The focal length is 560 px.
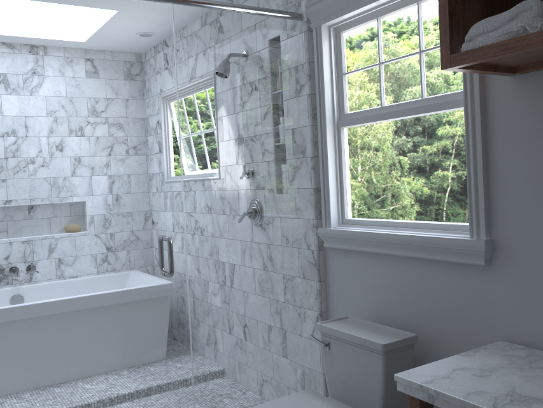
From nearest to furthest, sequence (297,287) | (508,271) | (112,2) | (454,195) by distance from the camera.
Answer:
(508,271), (297,287), (112,2), (454,195)

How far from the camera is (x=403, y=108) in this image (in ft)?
8.18

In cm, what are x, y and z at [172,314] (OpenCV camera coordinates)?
(-108, 120, 616)

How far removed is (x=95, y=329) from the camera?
5214 mm

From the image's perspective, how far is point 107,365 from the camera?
5207 millimetres

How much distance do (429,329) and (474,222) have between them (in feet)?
1.75

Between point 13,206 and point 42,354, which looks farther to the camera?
point 13,206

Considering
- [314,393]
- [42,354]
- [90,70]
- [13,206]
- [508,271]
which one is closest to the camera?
[508,271]

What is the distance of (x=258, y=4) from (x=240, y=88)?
3.31 metres

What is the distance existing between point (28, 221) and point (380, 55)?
4752mm

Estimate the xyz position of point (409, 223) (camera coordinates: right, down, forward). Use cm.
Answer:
(60, 9, 248)

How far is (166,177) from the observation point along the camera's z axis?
6.67 meters

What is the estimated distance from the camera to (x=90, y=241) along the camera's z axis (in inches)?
244

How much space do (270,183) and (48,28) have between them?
345 cm

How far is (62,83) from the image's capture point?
6841 millimetres

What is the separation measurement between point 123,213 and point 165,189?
551 mm

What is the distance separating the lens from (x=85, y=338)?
5149mm

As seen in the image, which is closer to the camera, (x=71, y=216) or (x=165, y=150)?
(x=71, y=216)

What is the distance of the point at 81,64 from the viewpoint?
706 centimetres

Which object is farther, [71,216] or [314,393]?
[71,216]

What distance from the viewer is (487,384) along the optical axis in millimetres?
1646

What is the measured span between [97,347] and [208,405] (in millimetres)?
1145

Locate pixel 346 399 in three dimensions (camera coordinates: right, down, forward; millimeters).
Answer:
(324, 840, 2447)
